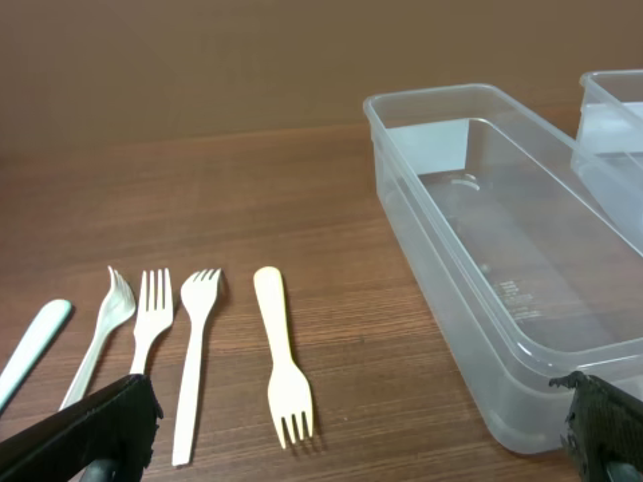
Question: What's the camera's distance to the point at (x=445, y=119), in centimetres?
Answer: 41.7 centimetres

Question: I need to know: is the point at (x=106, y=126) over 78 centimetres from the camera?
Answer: nope

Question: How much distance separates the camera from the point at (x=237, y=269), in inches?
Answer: 14.9 inches

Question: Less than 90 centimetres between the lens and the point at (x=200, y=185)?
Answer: yep

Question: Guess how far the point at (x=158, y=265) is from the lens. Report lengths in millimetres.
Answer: 393 millimetres

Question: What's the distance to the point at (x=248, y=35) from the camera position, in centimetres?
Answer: 52.8 centimetres

